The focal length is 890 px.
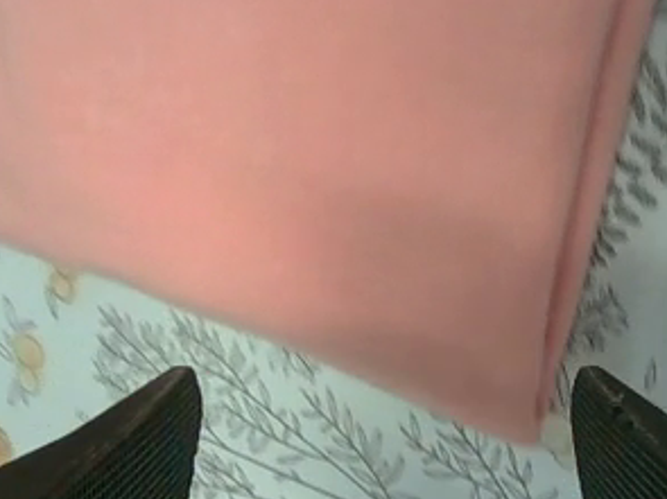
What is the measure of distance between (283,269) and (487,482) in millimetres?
67

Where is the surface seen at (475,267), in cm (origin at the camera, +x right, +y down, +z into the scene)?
(2.9, 0.4, 17.7)

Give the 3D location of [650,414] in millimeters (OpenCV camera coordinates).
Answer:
(42, 22, 116)

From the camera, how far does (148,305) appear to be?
0.248 m

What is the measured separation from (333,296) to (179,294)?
4.1 cm

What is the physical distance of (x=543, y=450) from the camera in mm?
190

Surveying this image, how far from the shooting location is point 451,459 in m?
0.204

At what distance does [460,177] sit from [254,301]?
57 mm

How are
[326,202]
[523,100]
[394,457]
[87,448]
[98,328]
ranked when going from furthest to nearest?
[98,328] → [394,457] → [326,202] → [523,100] → [87,448]

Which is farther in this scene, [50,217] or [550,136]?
[50,217]

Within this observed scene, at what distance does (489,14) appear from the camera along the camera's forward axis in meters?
0.164

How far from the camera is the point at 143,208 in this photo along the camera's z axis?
8.30 inches

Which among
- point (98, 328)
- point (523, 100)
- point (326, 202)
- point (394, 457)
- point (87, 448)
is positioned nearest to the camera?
point (87, 448)

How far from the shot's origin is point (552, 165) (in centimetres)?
16.7

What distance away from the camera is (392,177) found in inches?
7.01

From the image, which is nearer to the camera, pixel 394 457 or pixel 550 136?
pixel 550 136

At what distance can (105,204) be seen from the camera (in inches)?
8.57

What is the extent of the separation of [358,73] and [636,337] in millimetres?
77

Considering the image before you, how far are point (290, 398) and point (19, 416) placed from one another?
0.363 ft

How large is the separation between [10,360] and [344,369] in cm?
13.6

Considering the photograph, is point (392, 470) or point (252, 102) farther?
point (392, 470)

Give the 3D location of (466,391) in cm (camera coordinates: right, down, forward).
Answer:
(2.8, 3.0, 18.5)

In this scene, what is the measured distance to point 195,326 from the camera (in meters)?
0.240
